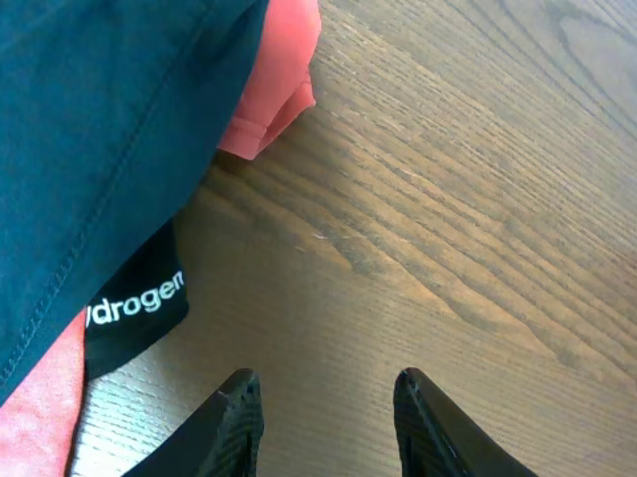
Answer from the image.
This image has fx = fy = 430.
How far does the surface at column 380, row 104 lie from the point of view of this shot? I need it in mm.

258 mm.

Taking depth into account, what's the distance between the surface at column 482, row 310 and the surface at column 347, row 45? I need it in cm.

18.0 cm.

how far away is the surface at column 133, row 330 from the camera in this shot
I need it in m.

0.169 m.

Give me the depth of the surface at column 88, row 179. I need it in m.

0.156 m.

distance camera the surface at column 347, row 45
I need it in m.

0.255 m.

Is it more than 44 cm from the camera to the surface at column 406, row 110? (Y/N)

N.

